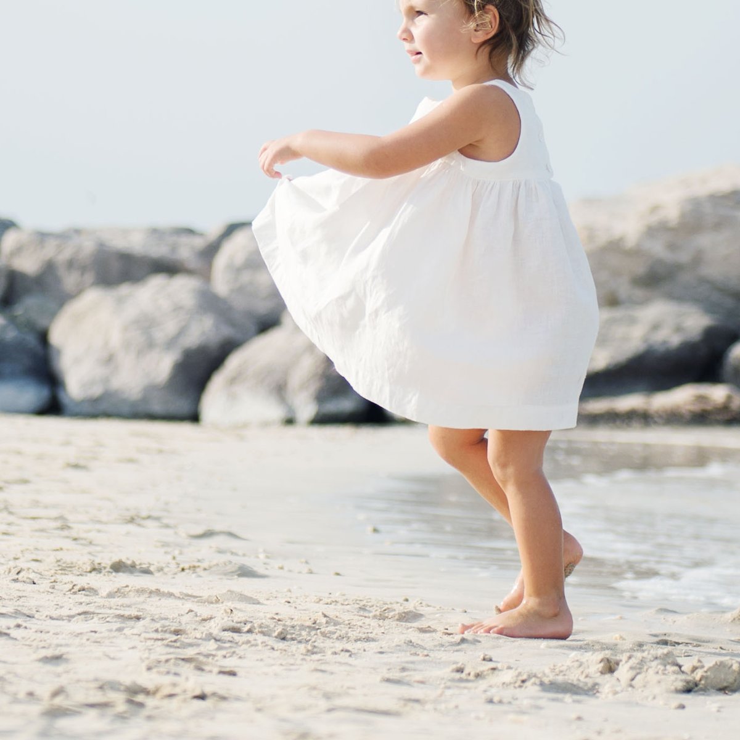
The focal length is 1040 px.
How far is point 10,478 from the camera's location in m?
4.59

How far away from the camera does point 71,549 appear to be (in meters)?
3.11

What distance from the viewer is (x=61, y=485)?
457 centimetres

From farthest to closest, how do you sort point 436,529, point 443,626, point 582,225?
1. point 582,225
2. point 436,529
3. point 443,626

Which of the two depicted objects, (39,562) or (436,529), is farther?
(436,529)

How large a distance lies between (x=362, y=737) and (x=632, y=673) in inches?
28.0

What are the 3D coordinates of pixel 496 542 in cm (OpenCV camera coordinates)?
(51, 70, 421)

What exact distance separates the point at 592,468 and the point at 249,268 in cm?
754

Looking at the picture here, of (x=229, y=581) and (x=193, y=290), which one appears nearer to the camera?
(x=229, y=581)

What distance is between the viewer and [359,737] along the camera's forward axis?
5.14ft

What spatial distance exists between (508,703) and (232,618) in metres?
0.71

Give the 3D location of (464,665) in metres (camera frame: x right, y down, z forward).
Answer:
(0.19, 0.58, 2.05)

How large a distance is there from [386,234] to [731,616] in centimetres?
144

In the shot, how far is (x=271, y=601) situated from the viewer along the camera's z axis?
8.66 feet

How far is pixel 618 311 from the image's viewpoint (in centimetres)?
1267

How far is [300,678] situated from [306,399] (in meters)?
8.43

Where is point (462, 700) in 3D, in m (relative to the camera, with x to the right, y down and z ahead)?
(0.16, 0.58, 1.81)

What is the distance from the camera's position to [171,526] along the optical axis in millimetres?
3836

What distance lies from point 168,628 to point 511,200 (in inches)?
51.1

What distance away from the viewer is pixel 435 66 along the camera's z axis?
2.72 meters

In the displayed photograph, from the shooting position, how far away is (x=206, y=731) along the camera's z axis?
60.8 inches

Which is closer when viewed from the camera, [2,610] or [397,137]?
[2,610]

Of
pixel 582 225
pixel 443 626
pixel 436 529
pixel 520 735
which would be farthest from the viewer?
pixel 582 225
